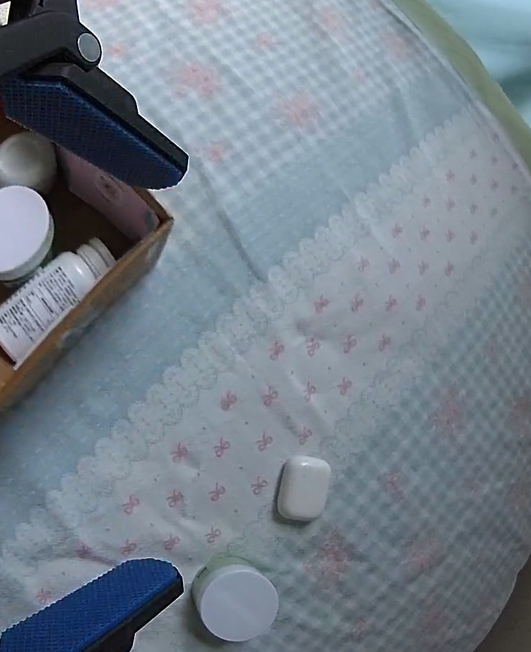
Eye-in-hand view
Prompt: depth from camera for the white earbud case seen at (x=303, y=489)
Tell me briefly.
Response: Around 36.7 centimeters.

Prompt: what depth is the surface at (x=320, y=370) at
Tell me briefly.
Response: Depth: 40.1 centimeters.

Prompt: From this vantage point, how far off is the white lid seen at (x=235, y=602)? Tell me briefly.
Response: Estimated at 31.2 centimeters.

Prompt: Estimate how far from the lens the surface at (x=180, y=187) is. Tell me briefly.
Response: Around 37.7 centimeters.

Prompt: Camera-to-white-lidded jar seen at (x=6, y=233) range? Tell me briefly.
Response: The depth is 27.7 centimeters.

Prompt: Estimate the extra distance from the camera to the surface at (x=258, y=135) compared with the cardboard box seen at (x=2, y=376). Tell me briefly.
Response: The surface at (x=258, y=135) is 14.4 centimeters farther back.

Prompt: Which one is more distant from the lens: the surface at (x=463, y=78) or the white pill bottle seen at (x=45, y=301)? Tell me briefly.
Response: The surface at (x=463, y=78) is farther.

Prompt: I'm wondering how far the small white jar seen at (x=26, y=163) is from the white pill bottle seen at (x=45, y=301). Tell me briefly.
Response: About 11.5 centimeters.

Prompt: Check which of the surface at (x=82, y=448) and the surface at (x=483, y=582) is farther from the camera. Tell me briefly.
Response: The surface at (x=483, y=582) is deeper.

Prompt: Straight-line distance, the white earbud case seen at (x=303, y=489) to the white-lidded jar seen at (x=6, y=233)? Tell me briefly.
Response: roughly 32.1 centimeters

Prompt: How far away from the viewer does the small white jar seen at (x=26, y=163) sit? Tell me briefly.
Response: It's about 29.5 centimeters away.

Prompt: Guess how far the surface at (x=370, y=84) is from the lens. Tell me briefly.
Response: The camera is 45.6 centimeters from the surface at (x=370, y=84).

